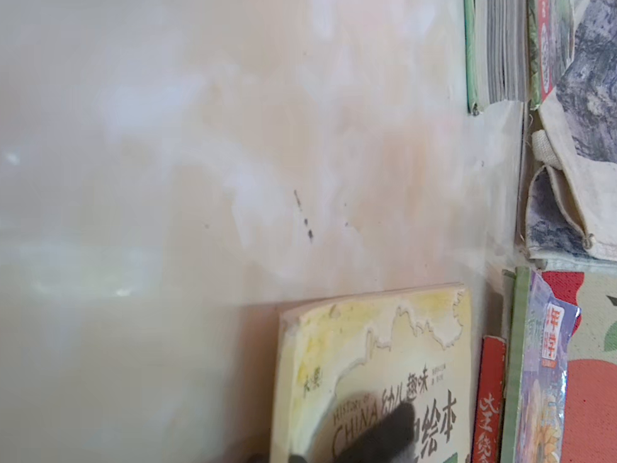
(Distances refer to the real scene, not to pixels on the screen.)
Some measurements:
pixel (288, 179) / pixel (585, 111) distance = 464 millimetres
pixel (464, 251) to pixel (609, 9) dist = 355 millimetres
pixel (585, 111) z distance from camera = 456 millimetres
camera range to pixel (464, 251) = 249 millimetres
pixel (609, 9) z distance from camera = 443 millimetres
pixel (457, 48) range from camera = 222 millimetres
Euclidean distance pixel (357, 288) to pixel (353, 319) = 23 millimetres
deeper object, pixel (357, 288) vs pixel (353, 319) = Pixel (357, 288)
